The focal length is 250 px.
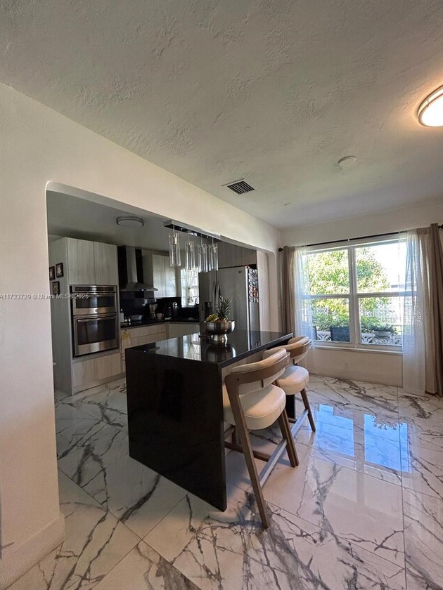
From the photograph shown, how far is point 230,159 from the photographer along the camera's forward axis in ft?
6.62

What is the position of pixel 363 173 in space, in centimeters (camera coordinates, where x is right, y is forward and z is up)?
(136, 236, 116)

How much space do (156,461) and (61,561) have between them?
0.70 metres

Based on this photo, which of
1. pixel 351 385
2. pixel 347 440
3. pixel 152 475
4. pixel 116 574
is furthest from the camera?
pixel 351 385

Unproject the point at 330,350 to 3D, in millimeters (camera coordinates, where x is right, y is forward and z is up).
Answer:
(1755, 3952, -899)

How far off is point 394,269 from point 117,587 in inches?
164

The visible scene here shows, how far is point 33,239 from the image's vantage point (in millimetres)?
1310

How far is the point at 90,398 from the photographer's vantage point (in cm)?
336

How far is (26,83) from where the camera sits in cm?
124

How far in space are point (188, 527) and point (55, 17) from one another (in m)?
2.49

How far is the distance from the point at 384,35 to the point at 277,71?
0.46m

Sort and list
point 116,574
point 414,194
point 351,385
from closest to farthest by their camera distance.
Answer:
1. point 116,574
2. point 414,194
3. point 351,385

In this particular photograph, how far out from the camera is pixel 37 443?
1.29 meters

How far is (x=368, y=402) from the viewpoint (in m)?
2.97

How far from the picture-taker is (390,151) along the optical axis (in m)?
1.98

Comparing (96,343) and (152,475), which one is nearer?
(152,475)

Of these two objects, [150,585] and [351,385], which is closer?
[150,585]

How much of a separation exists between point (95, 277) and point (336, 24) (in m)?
3.81

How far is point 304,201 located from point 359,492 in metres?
2.83

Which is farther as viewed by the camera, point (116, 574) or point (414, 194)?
point (414, 194)

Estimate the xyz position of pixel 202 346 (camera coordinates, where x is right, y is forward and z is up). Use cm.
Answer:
(-16, 204, -43)

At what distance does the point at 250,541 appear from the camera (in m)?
1.31

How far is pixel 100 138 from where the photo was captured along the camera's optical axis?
65.7 inches
